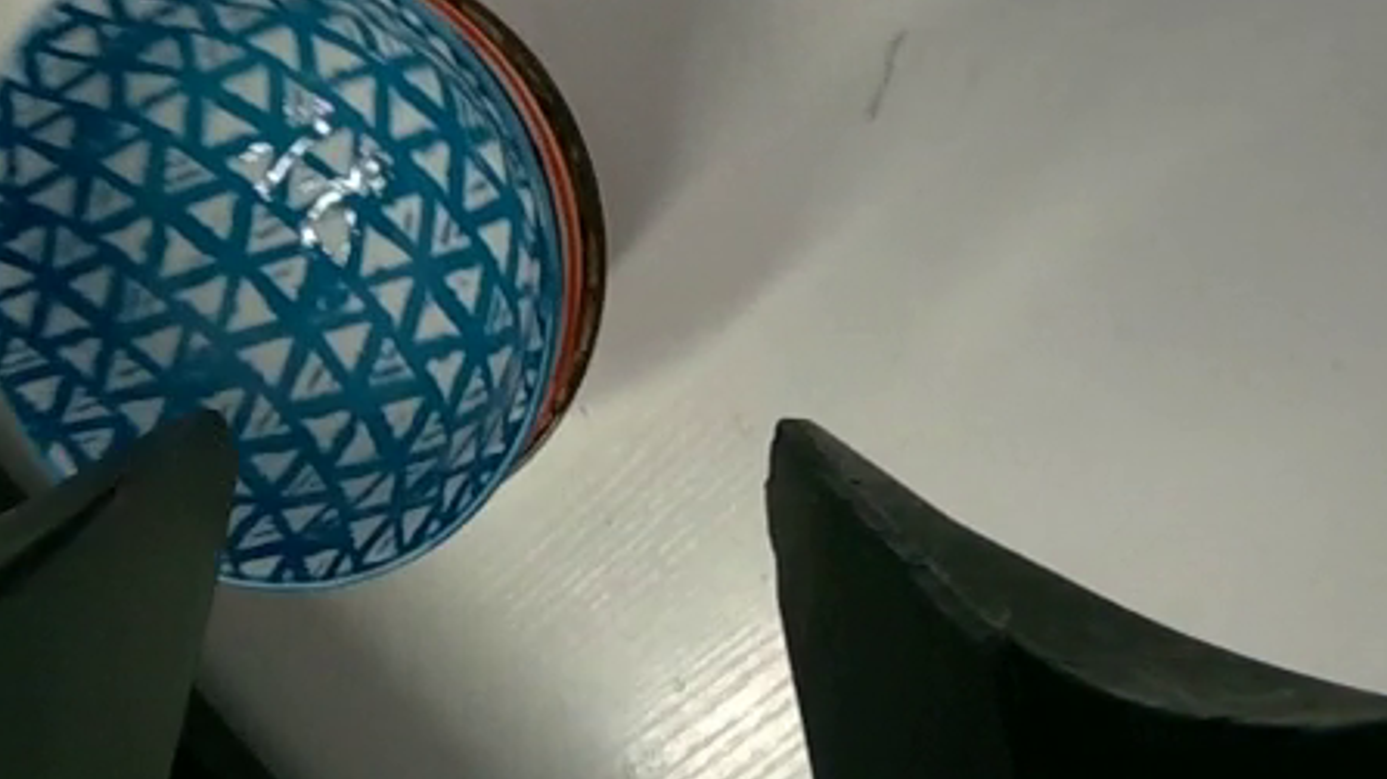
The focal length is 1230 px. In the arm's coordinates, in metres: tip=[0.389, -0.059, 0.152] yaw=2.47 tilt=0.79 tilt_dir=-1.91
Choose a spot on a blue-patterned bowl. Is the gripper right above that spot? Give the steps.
Blue-patterned bowl: pixel (259, 206)
Spot straight below the gripper: (714, 297)
Error right in the picture ≈ -0.088 m
Error up in the picture ≈ 0.022 m
Picture right, in the arm's axes = (cos(yaw), sin(yaw)) = (cos(2.47), sin(2.47)) = (-0.783, 0.622)
Picture up, in the arm's axes = (-sin(yaw), cos(yaw)) = (-0.622, -0.783)
Move = error right × picture right + error up × picture up = -0.088 × (-0.783, 0.622) + 0.022 × (-0.622, -0.783) = (0.055, -0.072) m
New position = tip + move = (0.389, -0.059) + (0.055, -0.072) = (0.444, -0.131) m
Length of the move = √(0.055² + (-0.072)²) = 0.091 m
Lined up (within 0.02 m)? 0.091 ≥ 0.02, so no
